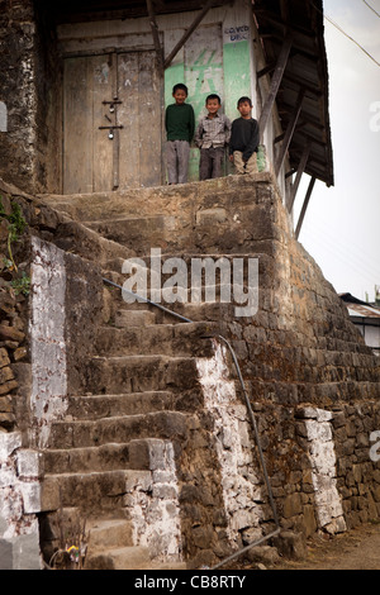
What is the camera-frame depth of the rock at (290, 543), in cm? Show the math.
Opposite edges: (273, 544), (305, 544)
Actual size across the view: about 26.5 cm
Size in pixels = 305 - 273 = 32 px
Focal length: about 830 px
Distance = focal length * actual size / size in pixels = 830 * 26.5 / 32 = 687.3 cm
